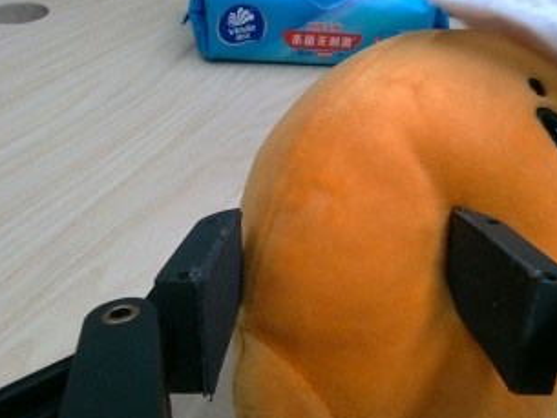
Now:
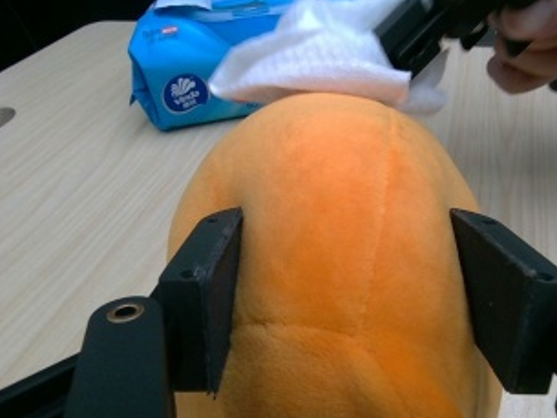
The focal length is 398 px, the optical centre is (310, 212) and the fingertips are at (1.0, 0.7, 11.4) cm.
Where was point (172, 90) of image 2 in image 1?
[229, 18]
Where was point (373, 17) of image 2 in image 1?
out of view
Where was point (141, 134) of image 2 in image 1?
[184, 58]
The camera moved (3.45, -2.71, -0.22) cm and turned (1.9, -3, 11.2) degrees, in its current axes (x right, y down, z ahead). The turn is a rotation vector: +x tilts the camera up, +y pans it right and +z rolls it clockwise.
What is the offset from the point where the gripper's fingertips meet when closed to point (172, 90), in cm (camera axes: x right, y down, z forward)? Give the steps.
In image 1: (229, 18)
Lens distortion: small
With the camera's turn undone = (229, 18) rotated by (-1.9, 3, -11.2) degrees = (218, 53)
Parallax in x = 218 − 172 = 46 px
Pixels from centre = 218 − 310 = -92 px
Depth = (focal length × move right − pixels from centre × move ahead) ÷ parallax = (398 × 3.45 − (-92) × (-0.22)) ÷ 46 = (1373.1 − 20.24) ÷ 46 = 1352.86 ÷ 46 = 29.4 cm
Right of the camera = (x − centre x) × depth ÷ focal length = (172 − 310) × 29.4 ÷ 398 = -10.2 cm
Down from the camera = (y − centre y) × depth ÷ focal length = (90 − 212) × 29.4 ÷ 398 = -9.0 cm
Offset = (right, down, depth) − fingertips = (-10.2, -9.0, 29.4) − (1.0, 0.7, 11.4) = (-11.2, -9.7, 18.0) cm
If I closed now, would that point be between the fingertips? no
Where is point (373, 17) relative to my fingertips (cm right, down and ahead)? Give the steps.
In image 1: out of view, so can't triangulate
Depth by eye ≈ 14.2 cm
Right of the camera = (x − centre x) × depth ÷ focal length = (373 − 310) × 14.2 ÷ 398 = 2.2 cm
Down from the camera = (y − centre y) × depth ÷ focal length = (17 − 212) × 14.2 ÷ 398 = -7.0 cm
Offset = (right, down, depth) − fingertips = (2.2, -7.0, 14.2) − (1.0, 0.7, 11.4) = (1.2, -7.7, 2.8) cm
If I closed now, would that point be between the fingertips? no
